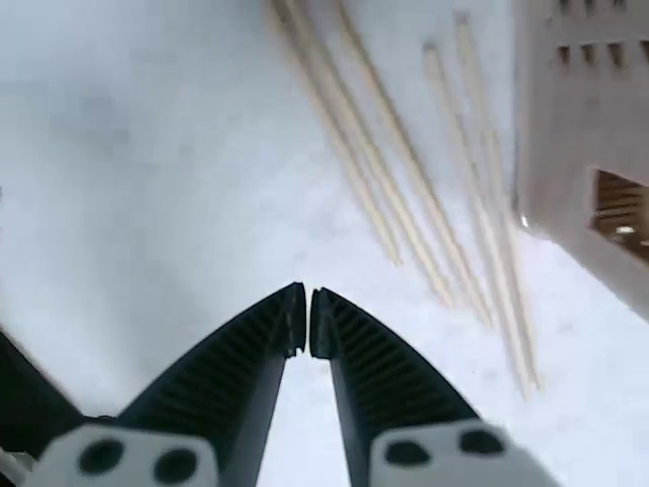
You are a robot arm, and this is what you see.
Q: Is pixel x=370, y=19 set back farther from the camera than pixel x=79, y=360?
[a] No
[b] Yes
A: [a]
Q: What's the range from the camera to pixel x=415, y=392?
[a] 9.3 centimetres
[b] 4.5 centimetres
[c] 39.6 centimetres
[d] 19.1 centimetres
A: [a]
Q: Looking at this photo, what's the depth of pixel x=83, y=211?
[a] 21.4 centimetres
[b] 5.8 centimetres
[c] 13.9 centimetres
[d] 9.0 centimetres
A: [a]
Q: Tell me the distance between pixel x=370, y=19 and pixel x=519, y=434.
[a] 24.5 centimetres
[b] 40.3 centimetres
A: [a]
